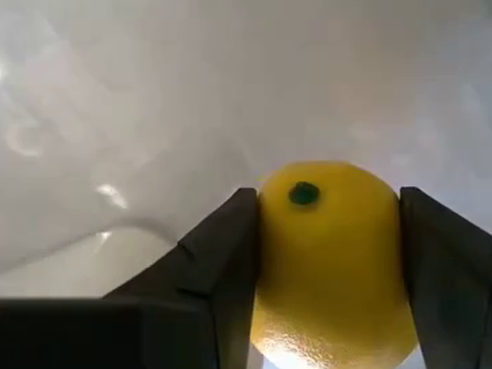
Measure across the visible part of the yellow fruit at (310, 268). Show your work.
Real span ≈ 2.9 cm
Edges: (262, 268), (400, 268)
Span in pixels = 400 - 262 = 138 px
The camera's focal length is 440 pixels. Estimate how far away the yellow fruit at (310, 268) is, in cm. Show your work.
Distance from the camera = focal length × real span / span in pixels = 440 × 2.9 / 138 = 9.2 cm
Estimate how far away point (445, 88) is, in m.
0.141
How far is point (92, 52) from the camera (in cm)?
16.6
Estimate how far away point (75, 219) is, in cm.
23.0
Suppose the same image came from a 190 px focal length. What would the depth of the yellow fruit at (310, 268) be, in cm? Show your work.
Distance from the camera = focal length × real span / span in pixels = 190 × 2.9 / 138 = 4.0 cm
